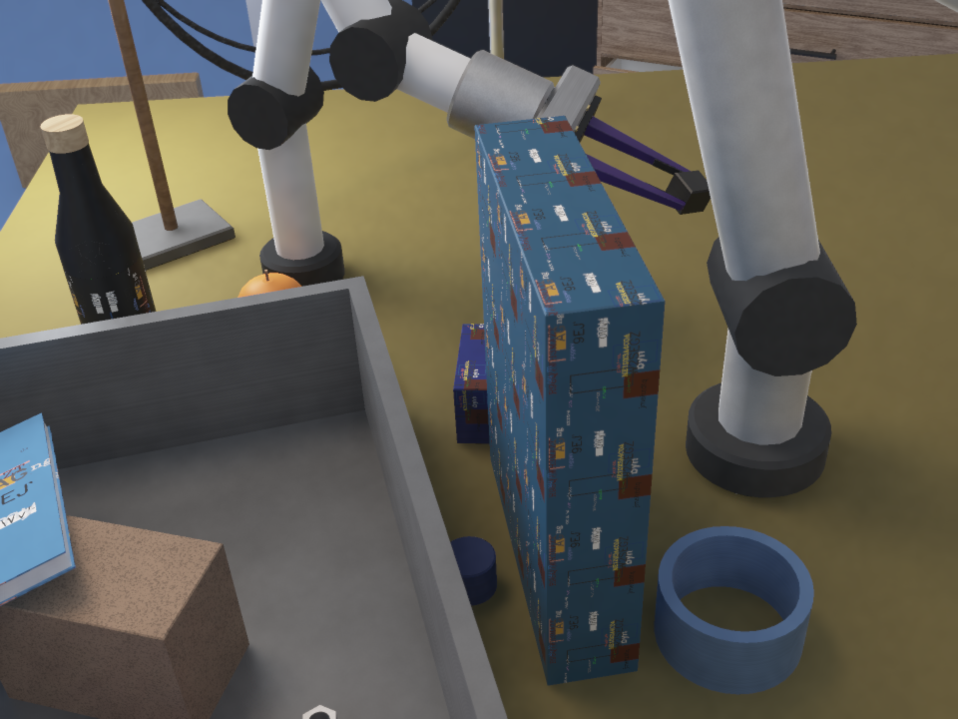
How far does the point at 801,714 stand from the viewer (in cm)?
63.5

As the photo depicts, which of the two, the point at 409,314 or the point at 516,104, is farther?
the point at 409,314

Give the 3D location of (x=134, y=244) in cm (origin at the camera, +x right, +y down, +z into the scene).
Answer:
(-27.1, -9.1, 85.1)

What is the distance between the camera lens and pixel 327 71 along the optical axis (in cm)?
314.8

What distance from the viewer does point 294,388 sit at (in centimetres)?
84.3

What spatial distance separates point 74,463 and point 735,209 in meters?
0.527

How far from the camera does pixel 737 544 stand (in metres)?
0.690

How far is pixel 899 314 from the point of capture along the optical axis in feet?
3.127

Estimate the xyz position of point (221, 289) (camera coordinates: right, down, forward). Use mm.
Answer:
(-246, -67, 1032)

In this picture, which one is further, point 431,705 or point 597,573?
point 431,705

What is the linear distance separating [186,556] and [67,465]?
0.254m

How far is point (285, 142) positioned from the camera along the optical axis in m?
0.932

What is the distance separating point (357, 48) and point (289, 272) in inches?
9.78

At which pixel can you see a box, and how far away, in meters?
[568, 391], 0.523 meters

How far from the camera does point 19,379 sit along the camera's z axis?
77.7cm

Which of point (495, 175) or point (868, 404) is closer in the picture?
point (495, 175)

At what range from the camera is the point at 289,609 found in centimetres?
71.1

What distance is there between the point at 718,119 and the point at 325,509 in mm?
385

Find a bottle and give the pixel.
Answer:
(93, 231)
